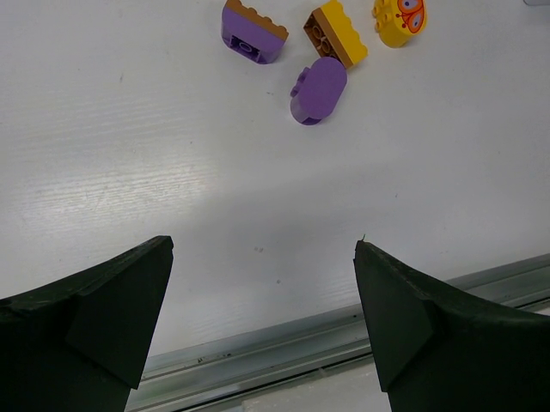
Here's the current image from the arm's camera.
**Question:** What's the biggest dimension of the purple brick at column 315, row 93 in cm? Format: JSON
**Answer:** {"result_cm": 6.8}

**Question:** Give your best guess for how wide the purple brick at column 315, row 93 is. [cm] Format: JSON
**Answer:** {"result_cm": 4.3}

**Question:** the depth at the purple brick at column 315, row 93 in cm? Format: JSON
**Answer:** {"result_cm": 32.2}

